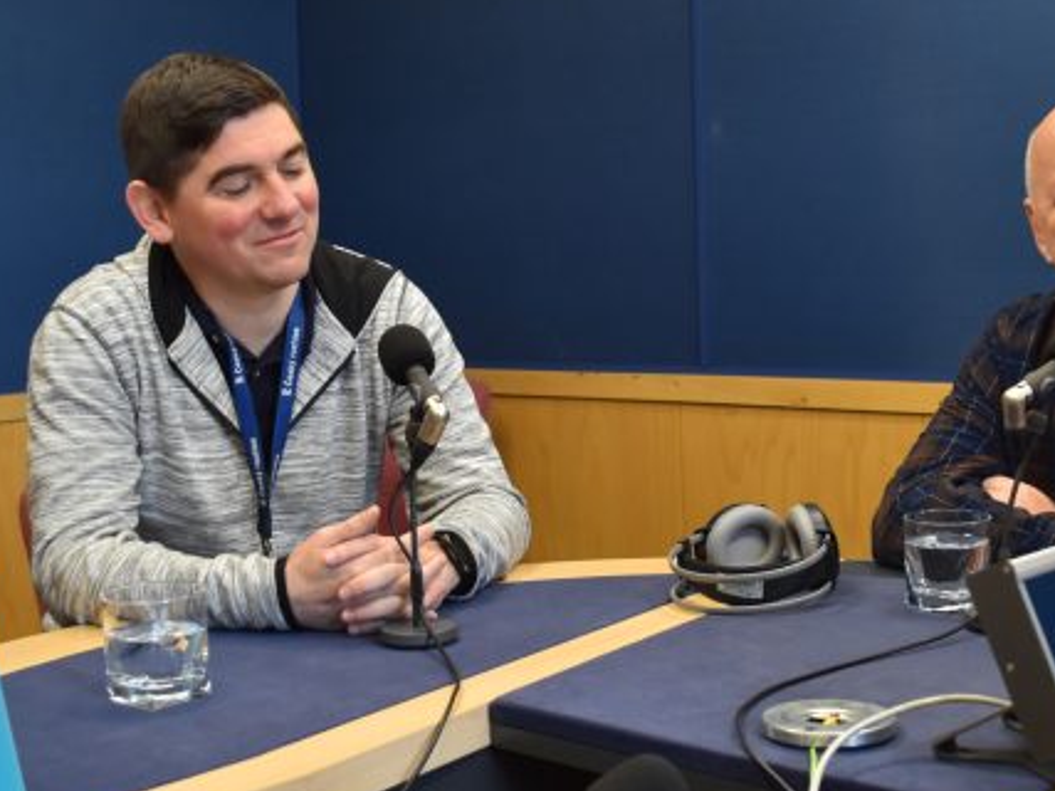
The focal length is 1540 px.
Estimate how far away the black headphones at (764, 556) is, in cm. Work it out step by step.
Edges: (668, 557), (839, 557)
Real size across the line of sight ≈ 22.2 cm
Size in the image = 839 − 668 = 171 px
Distance = focal length × real size ÷ size in the image = 1540 × 22.2 ÷ 171 = 199.9 cm
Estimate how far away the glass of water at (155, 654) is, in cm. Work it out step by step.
Edges: (155, 582), (155, 710)
Real size across the line of sight ≈ 13.7 cm
Size in the image = 710 − 582 = 128 px
Distance = focal length × real size ÷ size in the image = 1540 × 13.7 ÷ 128 = 164.8 cm
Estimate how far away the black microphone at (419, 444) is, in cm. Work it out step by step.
Edges: (415, 327), (419, 647)
Real size across the line of sight ≈ 38.3 cm
Size in the image = √((419 − 415)² + (647 − 327)²) = 320 px
Distance = focal length × real size ÷ size in the image = 1540 × 38.3 ÷ 320 = 184.3 cm
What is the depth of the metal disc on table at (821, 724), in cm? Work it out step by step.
Edges: (759, 723), (898, 724)
Real size across the line of sight ≈ 13.1 cm
Size in the image = √((898 − 759)² + (724 − 723)²) = 139 px
Distance = focal length × real size ÷ size in the image = 1540 × 13.1 ÷ 139 = 145.1 cm
